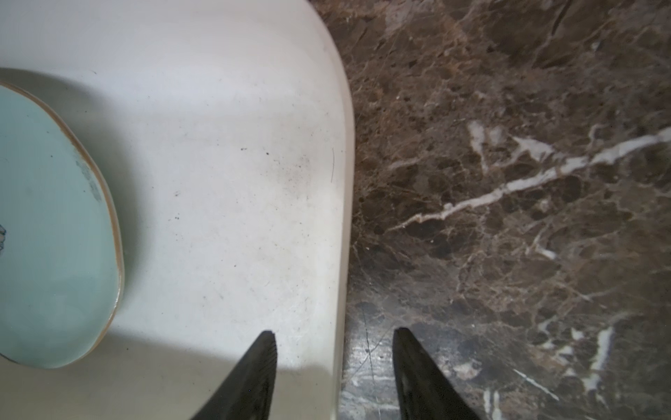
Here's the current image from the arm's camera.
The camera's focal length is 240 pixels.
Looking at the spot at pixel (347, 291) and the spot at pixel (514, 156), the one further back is the spot at pixel (347, 291).
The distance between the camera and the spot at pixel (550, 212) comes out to 12.8 centimeters.
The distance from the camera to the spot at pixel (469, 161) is 13.2 centimeters.
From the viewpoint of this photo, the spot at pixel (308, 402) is 17.1 centimeters away.
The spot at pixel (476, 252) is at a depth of 13.8 centimeters.
